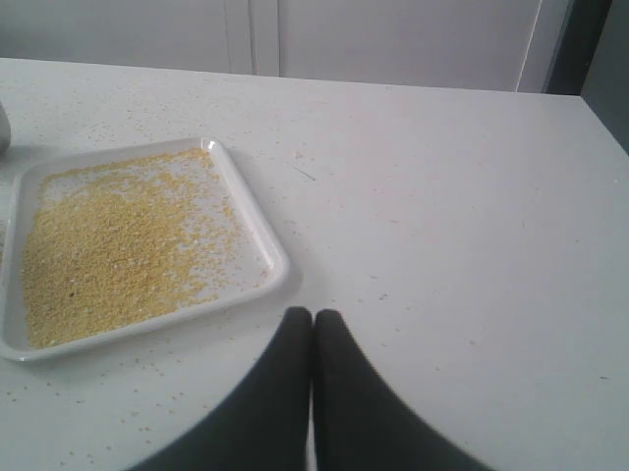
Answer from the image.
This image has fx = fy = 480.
From the camera's point of view, which is nearer: the spot at 547,335 or the spot at 329,370?
Answer:
The closer one is the spot at 329,370.
How far does the spot at 486,65 lie from the point of view of this shot? Answer in inches.
Answer:
About 40.4 inches from the camera.
From where this photo was taken, how far away is the spot at 344,179? Answer in inches.
Answer:
That's 19.2 inches.
